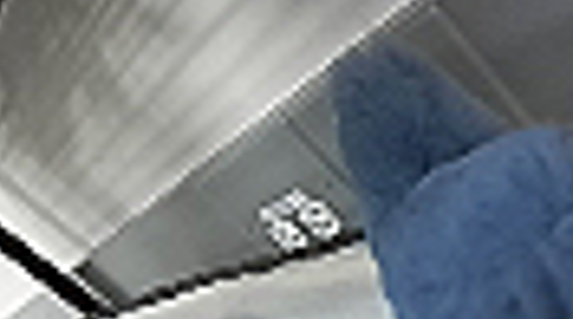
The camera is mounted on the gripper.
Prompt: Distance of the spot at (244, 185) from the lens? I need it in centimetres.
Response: 43.1 cm

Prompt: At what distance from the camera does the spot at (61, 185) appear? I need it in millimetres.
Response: 677 mm

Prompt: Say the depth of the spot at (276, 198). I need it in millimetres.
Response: 421 mm

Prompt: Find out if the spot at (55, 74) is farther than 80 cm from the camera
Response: no

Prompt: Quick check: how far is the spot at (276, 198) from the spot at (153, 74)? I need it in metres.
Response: 0.167 m

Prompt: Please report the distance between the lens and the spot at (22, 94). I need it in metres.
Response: 0.600 m

